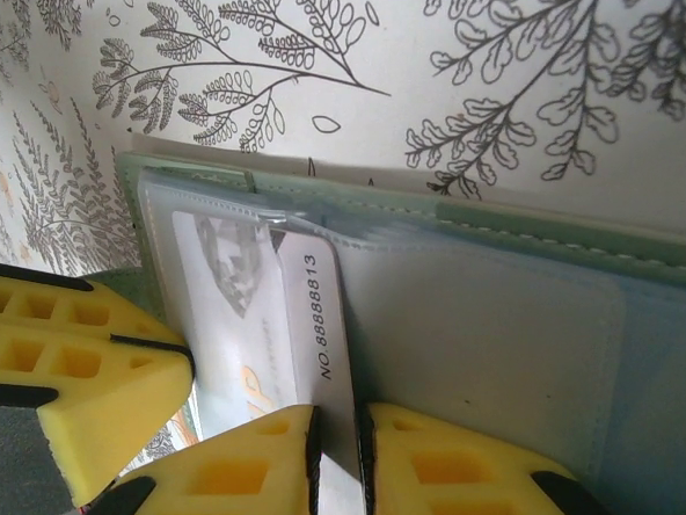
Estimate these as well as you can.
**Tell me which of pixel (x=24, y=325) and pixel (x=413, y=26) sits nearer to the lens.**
pixel (x=413, y=26)

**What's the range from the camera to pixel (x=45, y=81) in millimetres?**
162 mm

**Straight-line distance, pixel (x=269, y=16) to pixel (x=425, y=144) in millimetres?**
39 mm

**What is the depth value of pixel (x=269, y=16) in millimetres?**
82 mm

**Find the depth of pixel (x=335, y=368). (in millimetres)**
91 mm

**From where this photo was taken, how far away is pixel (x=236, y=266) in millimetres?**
105 mm

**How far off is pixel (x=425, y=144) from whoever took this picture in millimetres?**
70 mm

